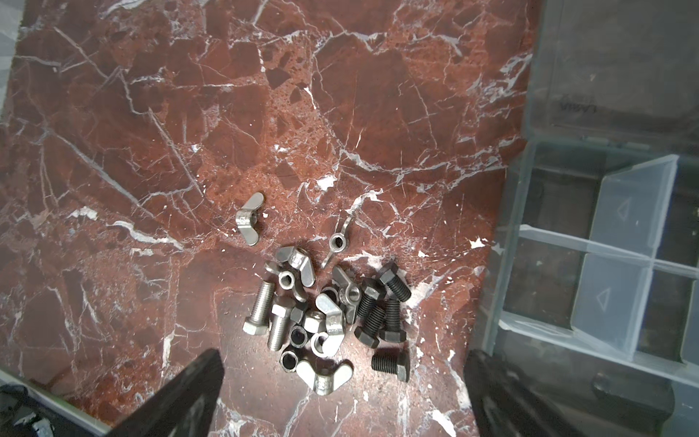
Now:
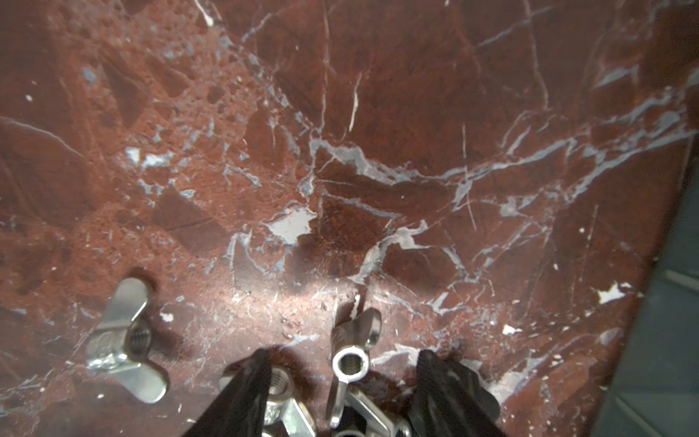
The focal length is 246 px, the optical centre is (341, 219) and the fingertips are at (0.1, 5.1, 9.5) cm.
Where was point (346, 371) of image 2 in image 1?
[334, 247]
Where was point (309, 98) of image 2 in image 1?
[343, 134]
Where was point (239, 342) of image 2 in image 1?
[291, 234]
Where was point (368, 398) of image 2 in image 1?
[343, 273]
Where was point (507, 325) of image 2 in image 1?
[420, 251]
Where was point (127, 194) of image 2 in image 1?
[269, 160]
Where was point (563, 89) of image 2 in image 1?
[443, 142]
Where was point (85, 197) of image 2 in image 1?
[254, 160]
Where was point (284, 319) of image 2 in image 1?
[313, 226]
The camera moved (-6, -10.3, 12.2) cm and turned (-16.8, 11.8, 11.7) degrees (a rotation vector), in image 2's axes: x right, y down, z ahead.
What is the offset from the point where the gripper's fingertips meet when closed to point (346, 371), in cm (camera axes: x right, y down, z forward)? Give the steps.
Same point in image 1: (334, 247)
Lens distortion: small
With the camera's turn undone = (334, 247) rotated by (16.8, -11.8, -11.7) degrees = (280, 181)
Shift in y = 181 - 371 = -190 px
Pixels from centre = 181 - 219 = -38 px
Depth = (focal length · move down - pixels from centre · move ahead) / shift = (246 · (-10.3) - (-38) · 12.2) / (-190) = (-2533.8 - (-463.6)) / (-190) = -2070.2 / (-190) = 10.9 cm
Right of the camera ≈ 0.2 cm
Down from the camera ≈ 6.3 cm
From the fingertips = (right, down, depth) - fingertips = (0.2, 6.3, 10.9) - (0.1, 5.1, 9.5) = (0.1, 1.2, 1.4) cm
If I closed now, would that point be between the fingertips? maybe
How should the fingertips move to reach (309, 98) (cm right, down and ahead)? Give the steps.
Same point in image 1: (343, 134)
Lens distortion: small, but non-square pixels can throw off triangulation
Depth by eye ≈ 9.8 cm
Right of the camera ≈ -1.3 cm
Down from the camera ≈ -4.5 cm
From the fingertips = (right, down, depth) - fingertips = (-1.3, -4.5, 9.8) - (0.1, 5.1, 9.5) = (-1.4, -9.6, 0.3) cm
If I closed now, would that point be between the fingertips? no
